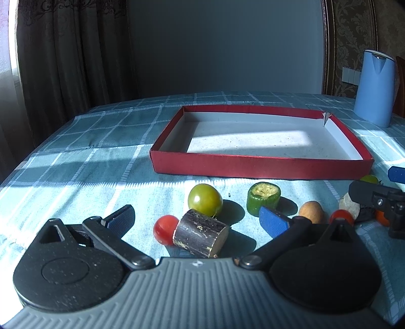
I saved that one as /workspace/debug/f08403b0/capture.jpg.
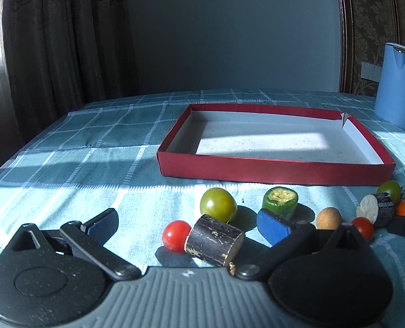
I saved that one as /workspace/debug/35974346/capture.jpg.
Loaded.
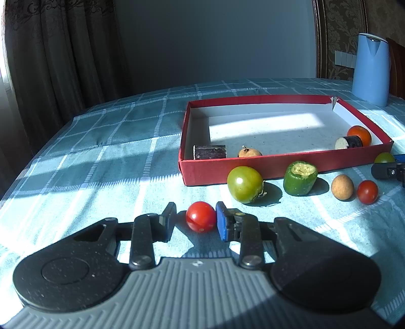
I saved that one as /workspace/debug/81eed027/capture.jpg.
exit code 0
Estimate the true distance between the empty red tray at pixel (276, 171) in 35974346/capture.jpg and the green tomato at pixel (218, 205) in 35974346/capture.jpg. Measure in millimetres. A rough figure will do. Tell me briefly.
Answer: Somewhere around 85 mm.
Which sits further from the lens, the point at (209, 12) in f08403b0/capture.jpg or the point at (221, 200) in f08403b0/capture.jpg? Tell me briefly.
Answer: The point at (209, 12) in f08403b0/capture.jpg.
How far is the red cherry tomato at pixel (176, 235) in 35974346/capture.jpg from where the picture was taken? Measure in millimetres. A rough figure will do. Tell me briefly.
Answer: Maybe 154 mm.
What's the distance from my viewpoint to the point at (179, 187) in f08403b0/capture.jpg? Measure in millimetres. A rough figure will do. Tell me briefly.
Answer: Around 220 mm.
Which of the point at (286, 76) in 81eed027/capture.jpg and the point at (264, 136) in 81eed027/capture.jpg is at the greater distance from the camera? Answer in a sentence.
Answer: The point at (286, 76) in 81eed027/capture.jpg is more distant.
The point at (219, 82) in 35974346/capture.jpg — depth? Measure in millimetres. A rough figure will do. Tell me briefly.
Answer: Somewhere near 1139 mm.
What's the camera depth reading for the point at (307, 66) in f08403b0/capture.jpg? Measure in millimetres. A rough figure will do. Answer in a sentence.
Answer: The depth is 885 mm.
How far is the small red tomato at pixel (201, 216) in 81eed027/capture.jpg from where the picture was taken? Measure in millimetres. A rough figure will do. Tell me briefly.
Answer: Roughly 136 mm.
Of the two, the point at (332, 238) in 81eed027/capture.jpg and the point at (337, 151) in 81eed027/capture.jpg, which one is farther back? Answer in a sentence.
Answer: The point at (337, 151) in 81eed027/capture.jpg is more distant.
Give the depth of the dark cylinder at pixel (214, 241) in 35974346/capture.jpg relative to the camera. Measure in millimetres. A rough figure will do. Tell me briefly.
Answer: Around 137 mm.
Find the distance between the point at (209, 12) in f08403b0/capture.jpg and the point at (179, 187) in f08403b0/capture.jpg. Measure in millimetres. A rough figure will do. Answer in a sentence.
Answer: It comes to 1127 mm.
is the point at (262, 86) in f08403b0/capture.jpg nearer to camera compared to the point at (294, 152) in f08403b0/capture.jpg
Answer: no
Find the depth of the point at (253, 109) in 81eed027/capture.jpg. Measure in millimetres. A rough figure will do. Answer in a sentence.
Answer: It's 331 mm away.
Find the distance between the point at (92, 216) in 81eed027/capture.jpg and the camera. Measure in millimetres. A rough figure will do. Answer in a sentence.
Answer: It's 174 mm away.
